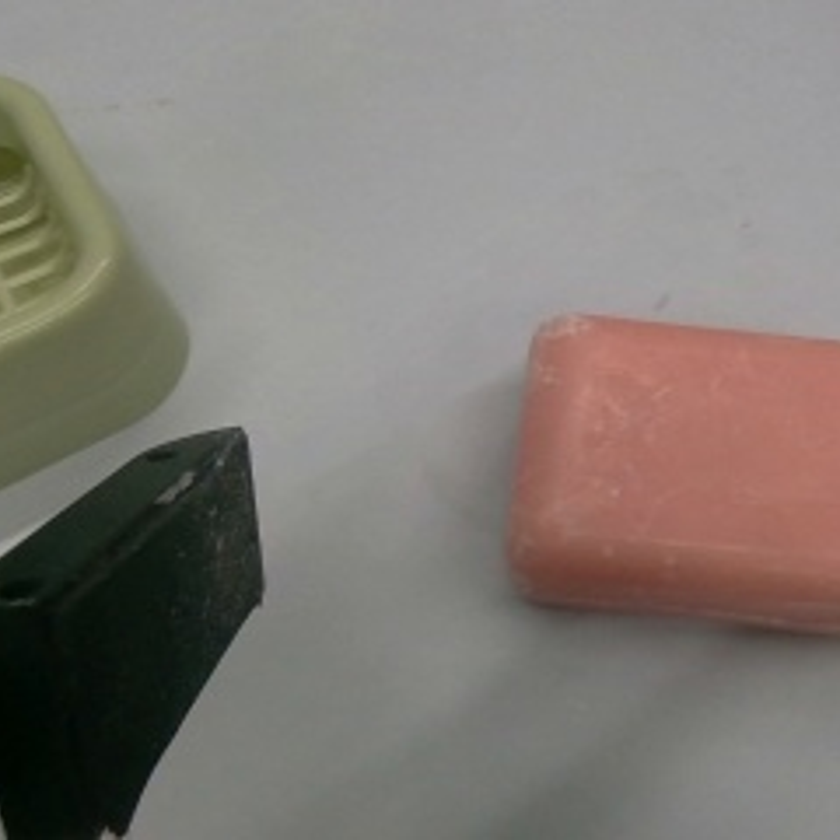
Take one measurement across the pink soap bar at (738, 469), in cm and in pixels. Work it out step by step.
True span ~ 5.2 cm
Endpoints: (723, 619), (753, 333)
Span in the image = sqrt((753 - 723)**2 + (619 - 333)**2) = 288 px
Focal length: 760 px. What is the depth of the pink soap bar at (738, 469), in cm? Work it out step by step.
Distance = focal length * true span / span in the image = 760 * 5.2 / 288 = 13.7 cm
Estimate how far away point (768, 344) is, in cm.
14.0
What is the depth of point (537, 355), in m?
0.141
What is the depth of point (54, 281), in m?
0.162
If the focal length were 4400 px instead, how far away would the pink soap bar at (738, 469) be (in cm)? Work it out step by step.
Distance = focal length * true span / span in the image = 4400 * 5.2 / 288 = 79.4 cm
